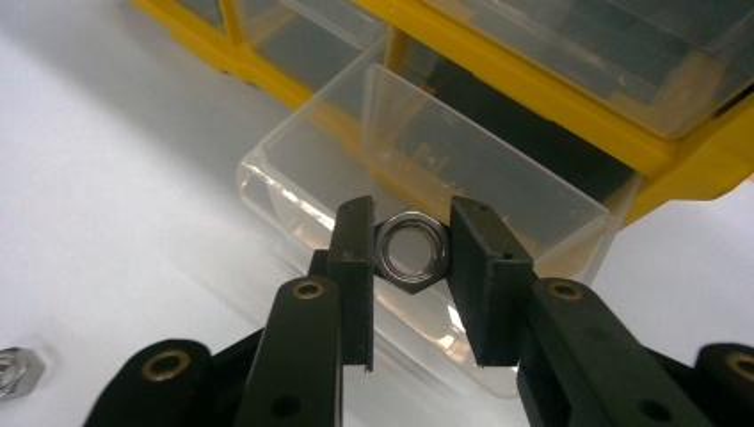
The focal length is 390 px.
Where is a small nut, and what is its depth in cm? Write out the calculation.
Position in the image: (22, 369)
Endpoints: (22, 349), (22, 395)
Size in pixels = 395 - 349 = 46 px
Real size: about 2.1 cm
Depth = focal length * real size / size in pixels = 390 * 2.1 / 46 = 17.8 cm
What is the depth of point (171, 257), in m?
0.22
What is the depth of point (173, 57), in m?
0.29
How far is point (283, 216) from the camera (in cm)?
13.2
